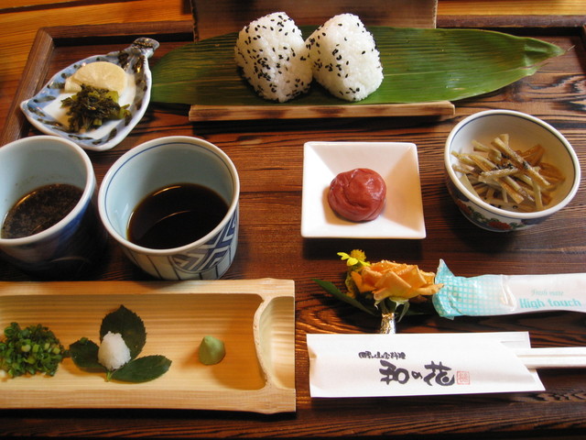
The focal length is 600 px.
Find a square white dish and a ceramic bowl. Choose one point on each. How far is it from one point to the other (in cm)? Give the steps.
Square white dish: at (375, 160), depth ≈ 41.0 cm
Ceramic bowl: at (519, 141), depth ≈ 40.5 cm
Offset in the image plane ≈ 9.7 cm
Depth offset = 41.0 - 40.5 = 0.5 cm
Straight-line distance = √(offset in the image plane² + depth offset²) = √(9.7² + 0.5²) = 9.7 cm
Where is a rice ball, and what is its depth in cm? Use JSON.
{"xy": [274, 58], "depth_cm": 42.8}
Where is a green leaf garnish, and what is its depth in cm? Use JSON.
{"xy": [400, 66], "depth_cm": 45.3}
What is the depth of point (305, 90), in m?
0.444
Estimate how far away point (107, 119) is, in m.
0.432
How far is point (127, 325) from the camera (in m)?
0.354
